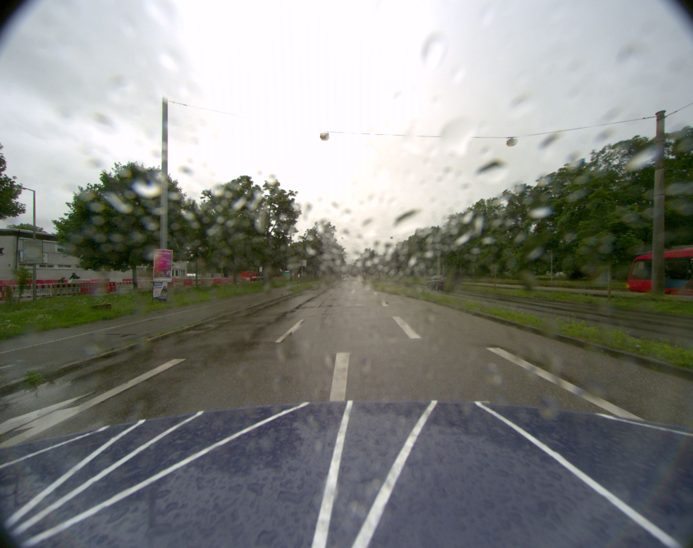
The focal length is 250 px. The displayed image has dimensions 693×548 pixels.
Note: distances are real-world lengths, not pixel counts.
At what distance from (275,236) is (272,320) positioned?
70.3ft

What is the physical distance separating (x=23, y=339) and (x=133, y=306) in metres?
4.03

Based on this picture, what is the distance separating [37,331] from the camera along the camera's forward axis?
7.16 meters

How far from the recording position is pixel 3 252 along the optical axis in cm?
2638

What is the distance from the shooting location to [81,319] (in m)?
8.65

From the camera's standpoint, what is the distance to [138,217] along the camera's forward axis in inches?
702

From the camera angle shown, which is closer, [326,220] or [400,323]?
[400,323]

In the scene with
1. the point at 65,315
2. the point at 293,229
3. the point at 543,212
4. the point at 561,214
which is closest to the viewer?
the point at 65,315

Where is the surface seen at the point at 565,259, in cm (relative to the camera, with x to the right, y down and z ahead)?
(2930, -187, 3288)

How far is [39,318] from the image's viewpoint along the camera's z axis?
8284 millimetres

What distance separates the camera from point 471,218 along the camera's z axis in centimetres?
5632

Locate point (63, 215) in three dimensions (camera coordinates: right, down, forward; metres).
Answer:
(-18.85, -3.88, 17.00)

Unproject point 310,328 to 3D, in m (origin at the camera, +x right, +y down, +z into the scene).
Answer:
(-1.15, 1.74, 8.00)

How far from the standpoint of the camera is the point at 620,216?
40.4 feet

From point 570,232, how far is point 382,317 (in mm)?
39819

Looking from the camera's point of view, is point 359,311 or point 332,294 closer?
point 359,311

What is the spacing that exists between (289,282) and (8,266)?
94.7ft

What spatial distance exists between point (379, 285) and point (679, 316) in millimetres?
18853

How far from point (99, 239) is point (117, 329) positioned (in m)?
13.7

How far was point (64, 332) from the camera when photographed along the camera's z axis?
7.48m

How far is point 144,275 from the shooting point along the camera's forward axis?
140ft

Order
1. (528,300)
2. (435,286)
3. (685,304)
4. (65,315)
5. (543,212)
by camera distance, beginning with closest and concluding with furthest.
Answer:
1. (65,315)
2. (685,304)
3. (528,300)
4. (435,286)
5. (543,212)
